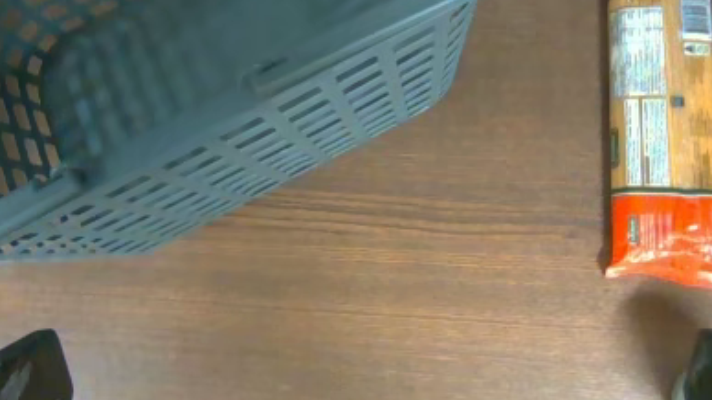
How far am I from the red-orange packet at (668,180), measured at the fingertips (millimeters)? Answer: 445
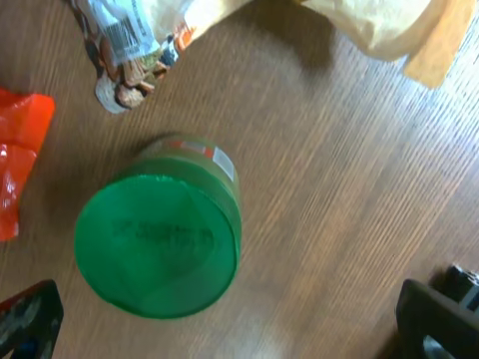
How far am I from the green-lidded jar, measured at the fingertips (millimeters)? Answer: 44
